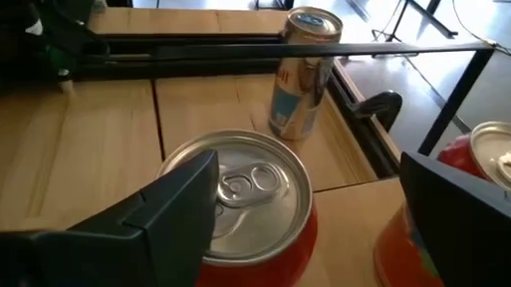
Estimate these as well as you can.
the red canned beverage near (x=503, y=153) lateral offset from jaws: right 3.6 inches
